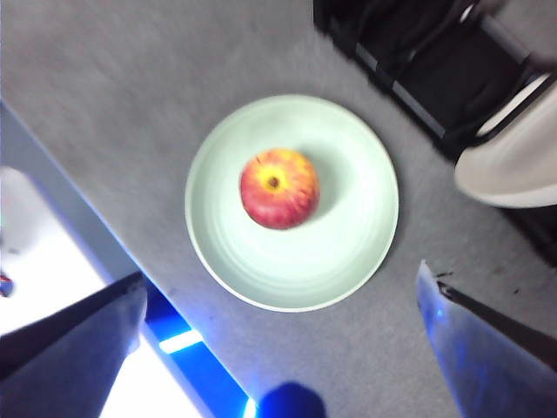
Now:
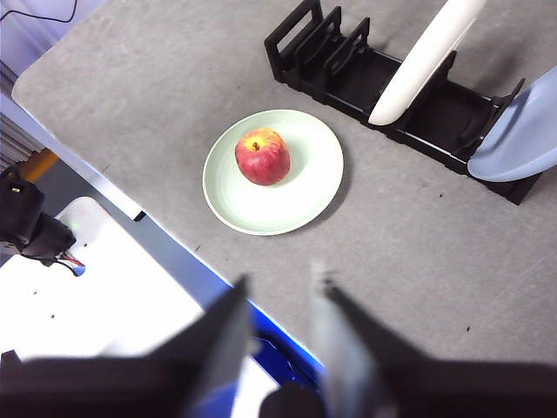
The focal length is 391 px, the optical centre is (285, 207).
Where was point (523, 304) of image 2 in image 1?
out of view
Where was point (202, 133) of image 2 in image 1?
[190, 102]
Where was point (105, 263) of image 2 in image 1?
[41, 285]
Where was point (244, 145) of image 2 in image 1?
[255, 178]
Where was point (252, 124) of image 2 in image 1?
[270, 113]
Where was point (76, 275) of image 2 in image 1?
[4, 295]
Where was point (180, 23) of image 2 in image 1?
out of view
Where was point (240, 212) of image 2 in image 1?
[235, 254]
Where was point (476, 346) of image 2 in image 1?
out of view
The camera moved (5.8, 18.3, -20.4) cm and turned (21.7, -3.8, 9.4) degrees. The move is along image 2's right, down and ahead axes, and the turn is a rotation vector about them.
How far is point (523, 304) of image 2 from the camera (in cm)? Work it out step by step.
In image 1: out of view, so can't triangulate
Depth ≈ 43.6 cm
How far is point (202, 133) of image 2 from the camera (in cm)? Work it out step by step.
In image 1: (190, 102)
Lens distortion: small
With the camera's turn undone = (190, 102) rotated by (-21.7, 3.8, -9.4) degrees = (216, 267)
Disparity in y = 267 − 133 = 134 px
Pixels from centre = 267 − 207 = 60 px
Depth = (focal length × move down − pixels from centre × move ahead) / disparity = (391 × 18.3 − 60 × (-20.4)) / 134 = (7155.3 − (-1224)) / 134 = 8379.3 / 134 = 62.5 cm
